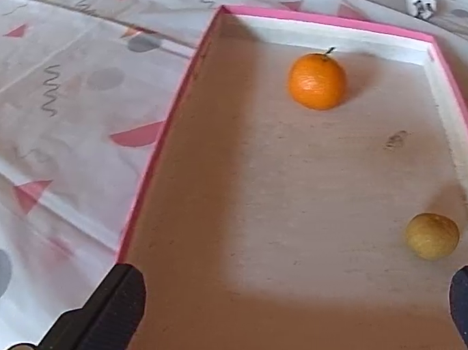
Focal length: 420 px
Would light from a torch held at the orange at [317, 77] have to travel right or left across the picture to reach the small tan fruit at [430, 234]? right
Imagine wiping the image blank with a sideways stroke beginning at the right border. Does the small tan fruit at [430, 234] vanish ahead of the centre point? yes
